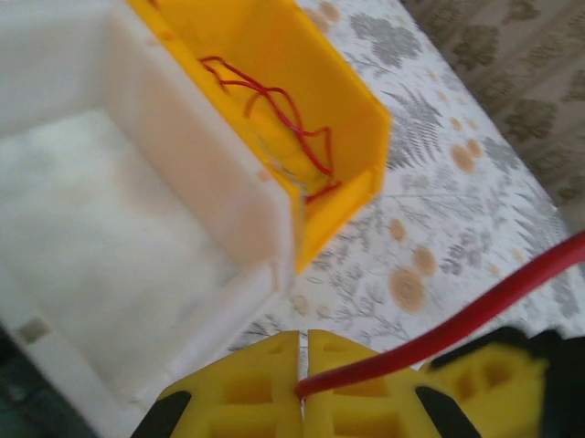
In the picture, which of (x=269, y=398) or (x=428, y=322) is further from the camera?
(x=428, y=322)

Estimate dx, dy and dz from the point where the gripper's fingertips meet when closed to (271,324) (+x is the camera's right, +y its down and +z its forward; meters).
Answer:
(-0.017, 0.035, 0.140)

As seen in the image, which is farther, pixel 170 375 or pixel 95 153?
pixel 95 153

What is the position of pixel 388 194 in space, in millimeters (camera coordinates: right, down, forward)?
(88, -24, 341)

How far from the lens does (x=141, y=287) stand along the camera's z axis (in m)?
0.202

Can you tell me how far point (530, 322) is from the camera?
370 millimetres

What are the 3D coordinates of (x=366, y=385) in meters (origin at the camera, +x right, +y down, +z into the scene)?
(0.013, 0.031, 0.066)

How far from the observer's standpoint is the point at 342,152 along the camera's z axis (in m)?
0.290

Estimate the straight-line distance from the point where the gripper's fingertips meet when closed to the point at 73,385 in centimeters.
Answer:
7.7

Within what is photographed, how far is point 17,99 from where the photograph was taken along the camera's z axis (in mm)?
177

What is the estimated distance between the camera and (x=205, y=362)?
6.69 inches

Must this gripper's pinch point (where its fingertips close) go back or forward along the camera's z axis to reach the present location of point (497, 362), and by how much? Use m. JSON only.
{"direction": "forward", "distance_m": 0.032}

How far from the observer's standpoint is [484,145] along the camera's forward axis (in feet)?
1.560

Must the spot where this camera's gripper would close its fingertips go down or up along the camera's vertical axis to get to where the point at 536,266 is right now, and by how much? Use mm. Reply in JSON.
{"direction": "up", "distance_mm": 28}

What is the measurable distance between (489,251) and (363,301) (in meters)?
0.194

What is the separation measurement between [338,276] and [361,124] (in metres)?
0.118

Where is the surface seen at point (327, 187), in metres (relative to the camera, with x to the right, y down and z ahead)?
(0.026, -0.026, 0.291)

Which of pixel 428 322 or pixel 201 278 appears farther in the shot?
pixel 428 322

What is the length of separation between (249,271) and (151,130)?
0.107 metres

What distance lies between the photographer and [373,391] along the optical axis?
0.066 meters

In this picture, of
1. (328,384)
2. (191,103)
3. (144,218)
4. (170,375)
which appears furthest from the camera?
(144,218)

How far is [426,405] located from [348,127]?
242 mm

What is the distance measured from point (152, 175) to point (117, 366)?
0.116 meters

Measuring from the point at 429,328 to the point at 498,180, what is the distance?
26.0 cm

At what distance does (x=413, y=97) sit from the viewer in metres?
0.436

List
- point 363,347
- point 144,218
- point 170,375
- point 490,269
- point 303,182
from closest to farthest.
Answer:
point 363,347
point 170,375
point 144,218
point 303,182
point 490,269

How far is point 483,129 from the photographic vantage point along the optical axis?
0.494m
